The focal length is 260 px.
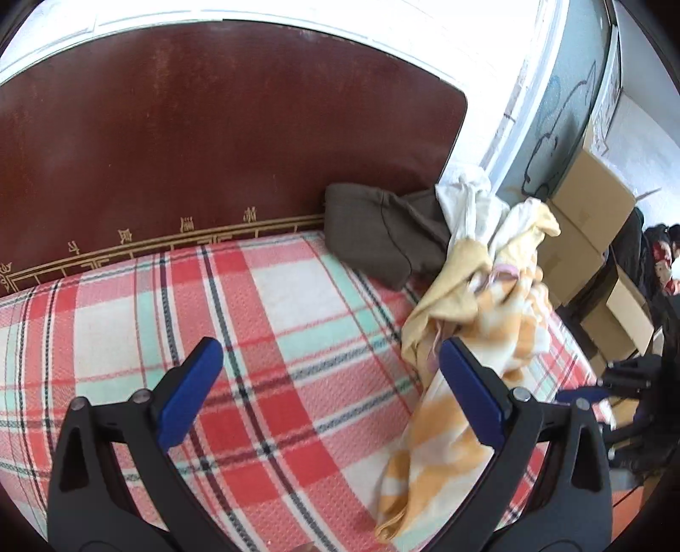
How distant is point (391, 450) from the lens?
185 millimetres

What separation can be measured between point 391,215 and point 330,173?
97 millimetres

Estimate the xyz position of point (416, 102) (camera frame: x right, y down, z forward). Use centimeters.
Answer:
(11.0, -21.3, 27.3)

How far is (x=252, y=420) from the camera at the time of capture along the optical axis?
7.06 inches

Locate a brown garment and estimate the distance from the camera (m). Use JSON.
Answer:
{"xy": [374, 238], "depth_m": 0.321}

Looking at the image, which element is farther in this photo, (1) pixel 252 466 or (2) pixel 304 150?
(2) pixel 304 150

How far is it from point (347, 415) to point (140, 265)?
284 millimetres

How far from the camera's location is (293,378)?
0.214m

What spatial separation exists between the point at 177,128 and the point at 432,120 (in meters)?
0.317

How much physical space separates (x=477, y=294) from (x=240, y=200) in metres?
0.285

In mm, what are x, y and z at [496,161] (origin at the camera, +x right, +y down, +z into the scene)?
(412, -270, 517)

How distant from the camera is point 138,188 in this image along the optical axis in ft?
0.686

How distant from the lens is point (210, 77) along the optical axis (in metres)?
0.166

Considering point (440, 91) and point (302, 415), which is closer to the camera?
point (302, 415)

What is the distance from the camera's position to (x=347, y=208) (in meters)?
0.322

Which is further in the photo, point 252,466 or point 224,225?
point 224,225

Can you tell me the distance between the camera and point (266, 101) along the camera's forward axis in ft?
0.686

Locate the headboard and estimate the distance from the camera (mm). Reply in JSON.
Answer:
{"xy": [213, 140], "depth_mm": 215}

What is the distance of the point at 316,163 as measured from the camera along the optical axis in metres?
0.287
